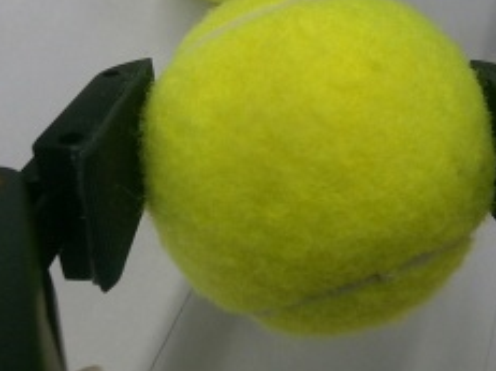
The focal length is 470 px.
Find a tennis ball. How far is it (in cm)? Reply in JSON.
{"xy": [321, 164], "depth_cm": 7.0}
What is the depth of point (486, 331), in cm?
14.5
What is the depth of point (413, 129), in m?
0.072
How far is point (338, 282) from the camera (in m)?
0.074
